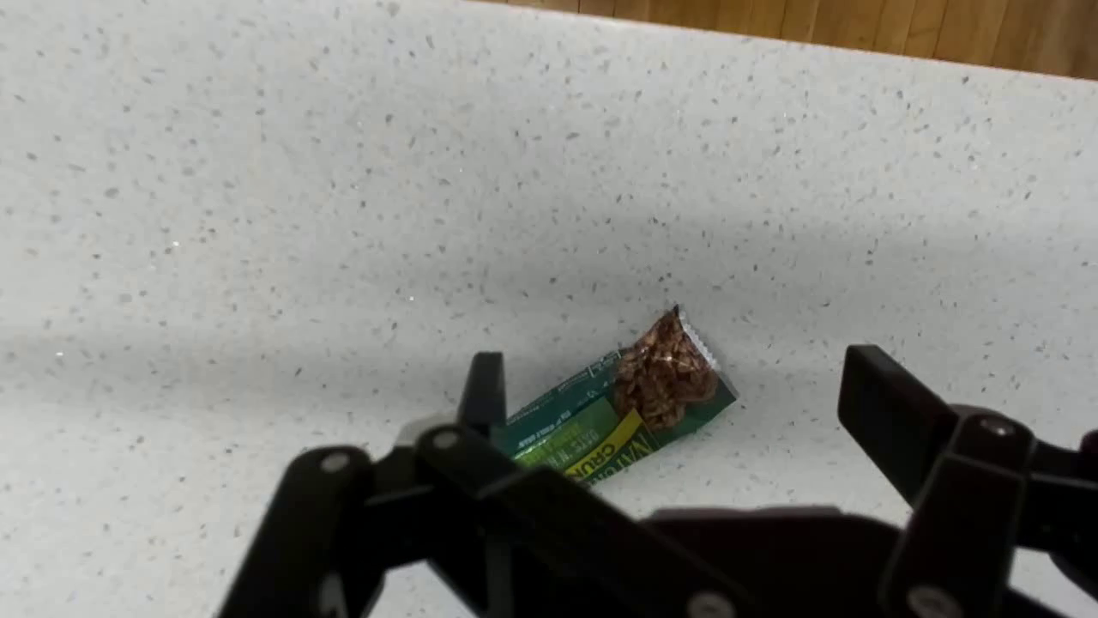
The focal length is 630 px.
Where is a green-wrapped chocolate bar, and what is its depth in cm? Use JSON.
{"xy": [649, 391], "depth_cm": 23.7}
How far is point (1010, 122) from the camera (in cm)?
24.5
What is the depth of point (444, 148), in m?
0.219
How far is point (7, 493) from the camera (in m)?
0.235
